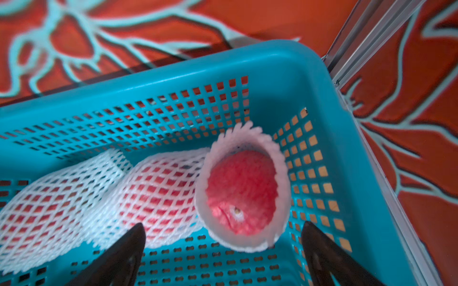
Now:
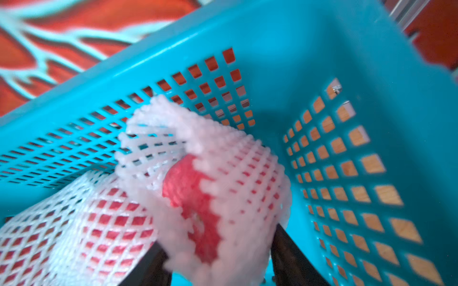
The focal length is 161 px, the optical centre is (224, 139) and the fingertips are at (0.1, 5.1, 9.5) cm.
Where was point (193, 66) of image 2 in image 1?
[220, 82]
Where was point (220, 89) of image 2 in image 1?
[232, 99]
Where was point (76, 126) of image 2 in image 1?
[119, 109]
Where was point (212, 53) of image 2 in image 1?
[234, 77]
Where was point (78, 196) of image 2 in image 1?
[98, 168]
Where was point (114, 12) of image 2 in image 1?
[163, 32]
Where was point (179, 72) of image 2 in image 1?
[209, 84]
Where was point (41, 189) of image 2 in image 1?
[53, 158]
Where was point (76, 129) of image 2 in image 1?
[118, 111]
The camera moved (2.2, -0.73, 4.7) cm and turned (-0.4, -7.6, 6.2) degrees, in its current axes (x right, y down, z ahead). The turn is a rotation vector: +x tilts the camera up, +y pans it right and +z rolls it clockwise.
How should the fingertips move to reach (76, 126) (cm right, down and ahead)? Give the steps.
In image 1: (119, 109)
Lens distortion: small
Corrected for the turn = (119, 109) rotated by (0.4, 7.6, -6.2) degrees = (145, 120)
Parallax in x = 145 - 76 = 69 px
Pixels from centre = 145 - 224 = -79 px
Depth = (focal length * move right - pixels from centre * move ahead) / parallax = (161 * 2.2 - (-79) * 4.7) / 69 = (354.2 - (-371.3)) / 69 = 725.5 / 69 = 10.5 cm
Right of the camera = (x - centre x) * depth / focal length = (76 - 224) * 10.5 / 161 = -9.7 cm
Down from the camera = (y - centre y) * depth / focal length = (126 - 139) * 10.5 / 161 = -0.8 cm
From the fingertips = (right, down, depth) - fingertips = (-9.7, -0.8, 10.5) - (0.1, 5.1, 9.5) = (-9.8, -5.9, 1.0) cm
Would closing now pinch that exact spot? no
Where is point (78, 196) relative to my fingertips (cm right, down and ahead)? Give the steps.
In image 1: (98, 168)
Lens distortion: small
Corrected for the turn = (98, 168) rotated by (0.4, 7.6, -6.2) degrees = (133, 176)
Parallax in x = 133 - 78 = 55 px
Pixels from centre = 133 - 224 = -91 px
Depth = (focal length * move right - pixels from centre * move ahead) / parallax = (161 * 2.2 - (-91) * 4.7) / 55 = (354.2 - (-427.7)) / 55 = 781.9 / 55 = 14.2 cm
Right of the camera: about -12.9 cm
Down from the camera: about 4.8 cm
From the fingertips = (right, down, depth) - fingertips = (-12.9, 4.8, 14.2) - (0.1, 5.1, 9.5) = (-13.0, -0.3, 4.7) cm
Would closing now pinch that exact spot? no
